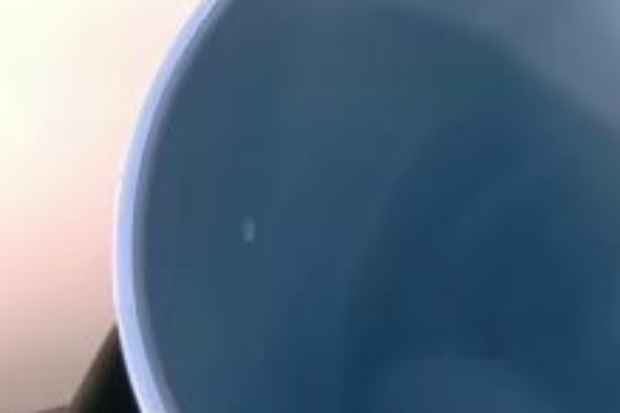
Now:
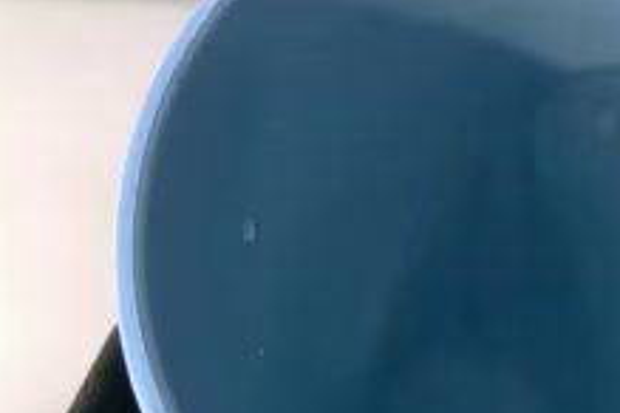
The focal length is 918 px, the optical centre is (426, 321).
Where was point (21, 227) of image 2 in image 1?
out of view
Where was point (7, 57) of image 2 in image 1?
out of view
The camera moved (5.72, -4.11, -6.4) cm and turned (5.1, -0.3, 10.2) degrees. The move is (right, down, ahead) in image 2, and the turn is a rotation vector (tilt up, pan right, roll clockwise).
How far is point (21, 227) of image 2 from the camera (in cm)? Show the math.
Same point in image 1: out of view, so can't triangulate
Depth by eye ≈ 42.0 cm
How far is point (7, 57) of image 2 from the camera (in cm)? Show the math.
Same point in image 1: out of view, so can't triangulate
Depth by eye ≈ 36.4 cm
